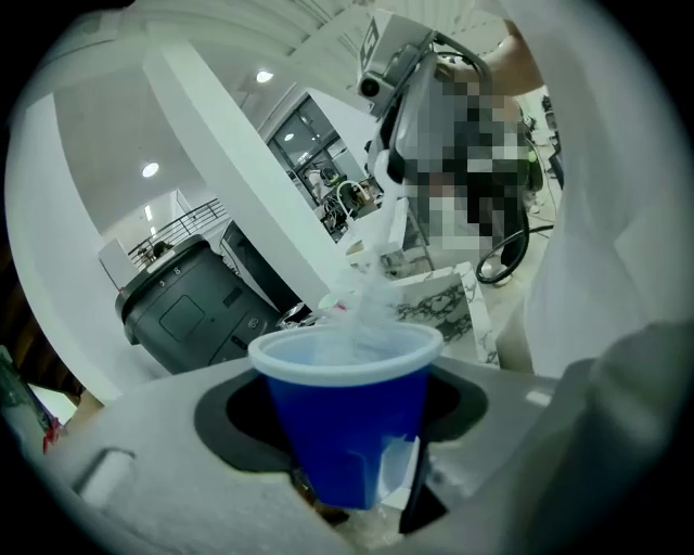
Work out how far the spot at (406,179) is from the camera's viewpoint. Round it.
7 centimeters
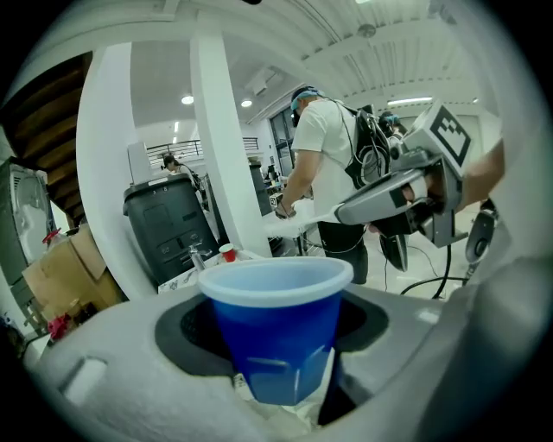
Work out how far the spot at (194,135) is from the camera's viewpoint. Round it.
429 centimeters
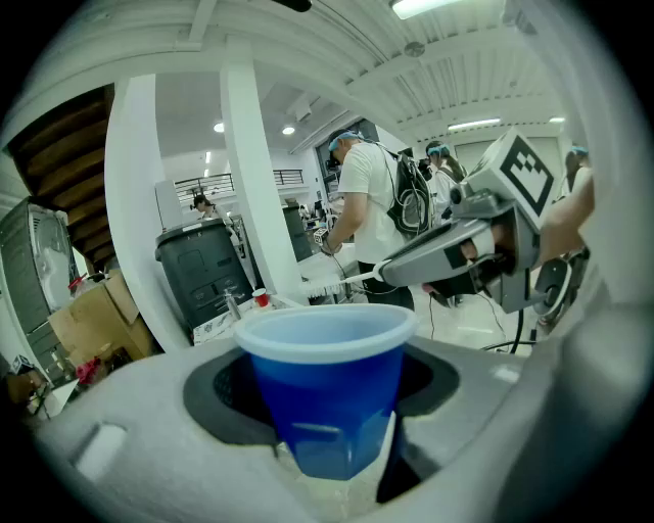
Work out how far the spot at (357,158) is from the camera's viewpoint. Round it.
64 centimeters
